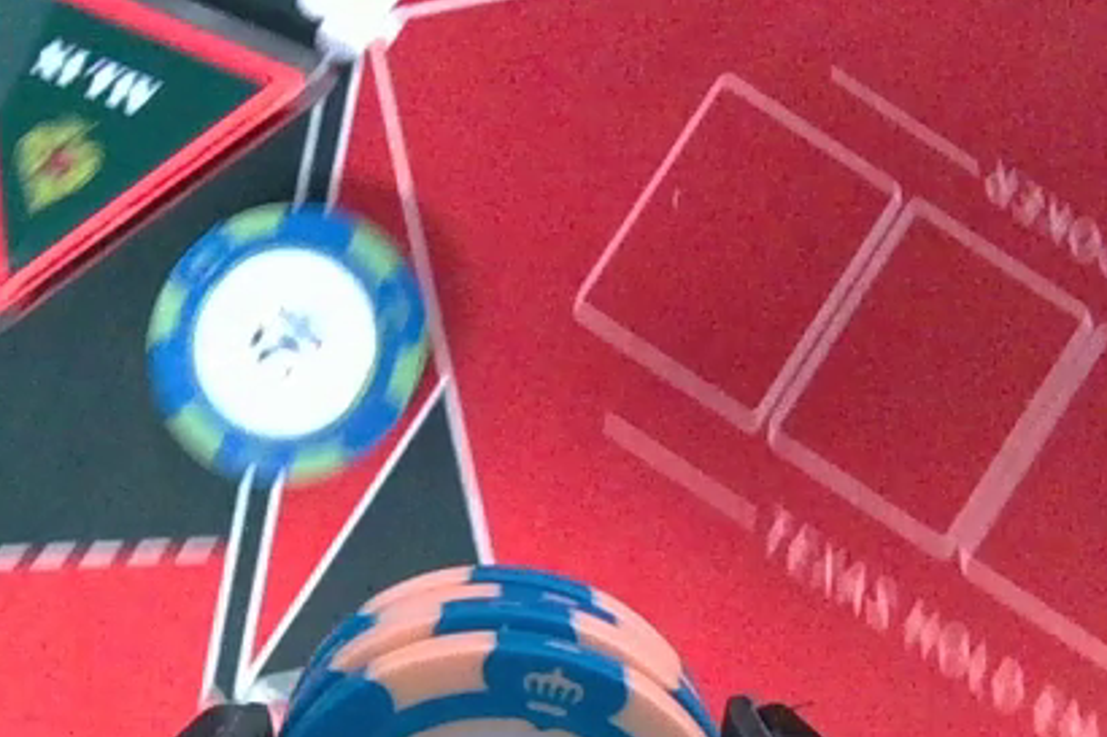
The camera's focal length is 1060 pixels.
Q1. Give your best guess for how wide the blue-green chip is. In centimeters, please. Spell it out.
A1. Four centimetres

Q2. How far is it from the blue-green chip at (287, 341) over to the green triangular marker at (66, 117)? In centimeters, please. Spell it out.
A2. Five centimetres

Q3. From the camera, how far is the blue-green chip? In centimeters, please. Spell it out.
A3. Fifteen centimetres

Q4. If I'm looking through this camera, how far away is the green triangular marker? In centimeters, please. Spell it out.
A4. Seventeen centimetres

